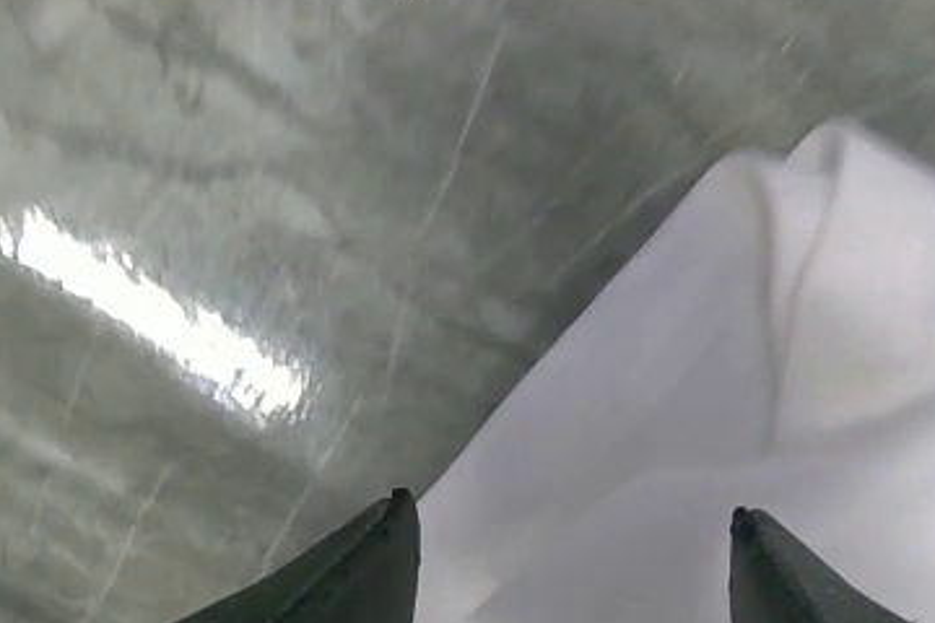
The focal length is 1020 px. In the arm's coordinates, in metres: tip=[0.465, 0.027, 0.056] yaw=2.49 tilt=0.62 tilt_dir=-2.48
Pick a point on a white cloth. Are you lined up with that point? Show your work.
White cloth: at (842, 349)
Going straight down, the gripper lands at: (544, 445)
Gap right in the picture ≈ 0.055 m
Gap up in the picture ≈ 0.017 m
Picture right, in the arm's axes = (cos(yaw), sin(yaw)) = (cos(2.49), sin(2.49)) = (-0.795, 0.606)
Picture up, in the arm's axes = (-sin(yaw), cos(yaw)) = (-0.606, -0.795)
Move = gap right × picture right + gap up × picture up = 0.055 × (-0.795, 0.606) + 0.017 × (-0.606, -0.795) = (-0.054, 0.020) m
Target = tip + move = (0.465, 0.027) + (-0.054, 0.020) = (0.411, 0.047) m
Length of the move = √((-0.054)² + 0.020²) = 0.058 m
Lined up (within 0.02 m)? 0.058 ≥ 0.02, so no
